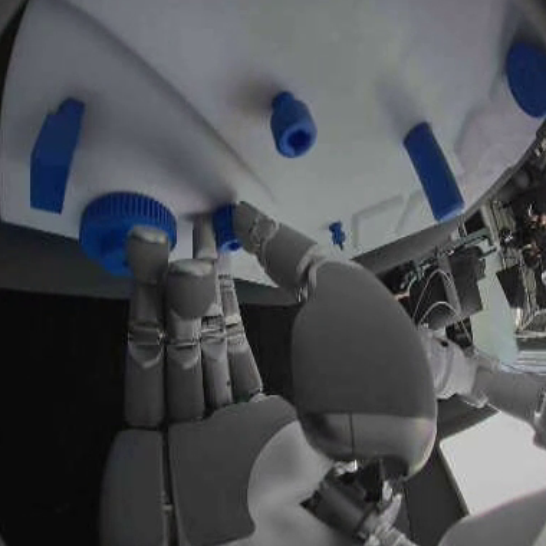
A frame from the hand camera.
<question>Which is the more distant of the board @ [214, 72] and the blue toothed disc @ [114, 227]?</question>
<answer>The blue toothed disc.</answer>
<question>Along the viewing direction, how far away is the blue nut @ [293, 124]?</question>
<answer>45 millimeters.</answer>
